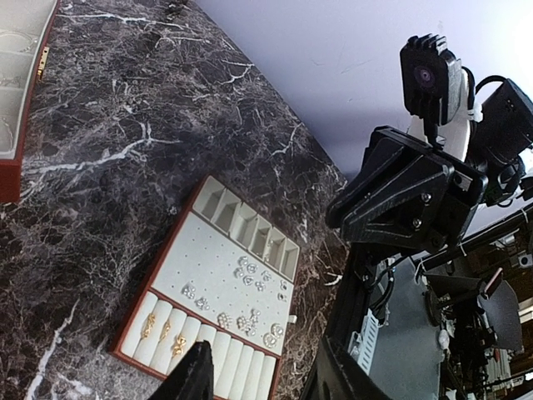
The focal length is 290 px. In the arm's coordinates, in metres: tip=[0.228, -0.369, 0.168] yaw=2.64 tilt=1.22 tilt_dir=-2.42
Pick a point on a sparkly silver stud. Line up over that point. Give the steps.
Sparkly silver stud: at (276, 329)
Spot straight below the gripper: (140, 363)
Gap right in the image ≈ 0.134 m
Gap up in the image ≈ 0.049 m
Image right, in the arm's axes = (cos(yaw), sin(yaw)) = (cos(2.64), sin(2.64)) = (-0.877, 0.481)
Image up, in the arm's axes = (-sin(yaw), cos(yaw)) = (-0.481, -0.877)
Move = gap right × image right + gap up × image up = 0.134 × (-0.877, 0.481) + 0.049 × (-0.481, -0.877) = (-0.141, 0.021) m
Goal = tip + move = (0.228, -0.369) + (-0.141, 0.021) = (0.087, -0.348) m
Length of the move = √((-0.141)² + 0.021²) = 0.143 m
Lined up already (within 0.02 m)? 0.143 ≥ 0.02, so no
